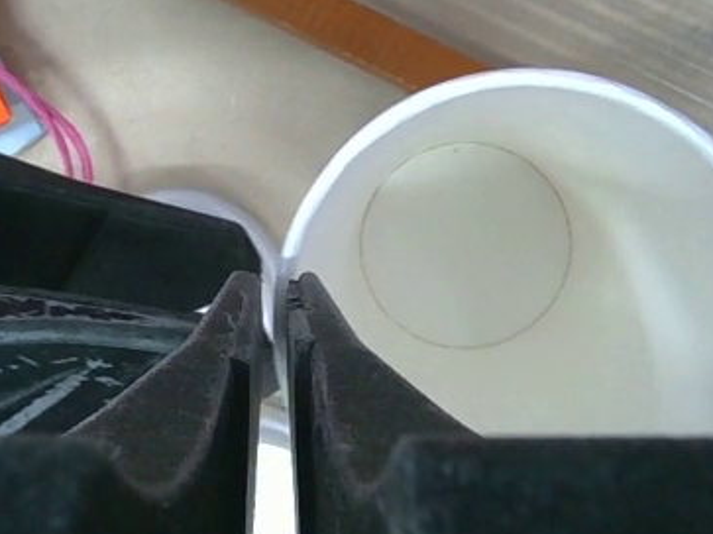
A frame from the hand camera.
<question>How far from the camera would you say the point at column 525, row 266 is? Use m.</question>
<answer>0.220 m</answer>
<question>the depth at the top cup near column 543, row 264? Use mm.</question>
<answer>219 mm</answer>
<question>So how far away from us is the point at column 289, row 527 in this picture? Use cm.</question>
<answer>34.6 cm</answer>
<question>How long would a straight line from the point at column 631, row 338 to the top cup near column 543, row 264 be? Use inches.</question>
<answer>1.2 in</answer>
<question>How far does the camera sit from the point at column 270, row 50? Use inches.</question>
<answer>13.0 in</answer>
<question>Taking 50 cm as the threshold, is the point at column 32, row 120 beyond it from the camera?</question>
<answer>no</answer>
